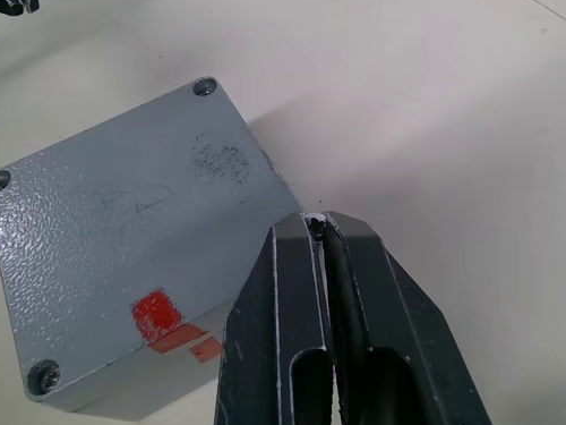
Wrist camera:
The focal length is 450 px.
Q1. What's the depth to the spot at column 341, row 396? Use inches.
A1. 2.8 inches

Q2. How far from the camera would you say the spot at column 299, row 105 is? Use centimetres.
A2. 19.5 centimetres

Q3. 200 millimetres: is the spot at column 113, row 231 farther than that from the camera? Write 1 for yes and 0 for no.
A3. 0

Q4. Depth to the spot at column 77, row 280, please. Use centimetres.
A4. 10.7 centimetres

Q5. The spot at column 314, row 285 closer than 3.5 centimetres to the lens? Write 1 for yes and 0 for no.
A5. 0

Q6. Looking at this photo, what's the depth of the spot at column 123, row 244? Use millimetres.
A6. 112 millimetres

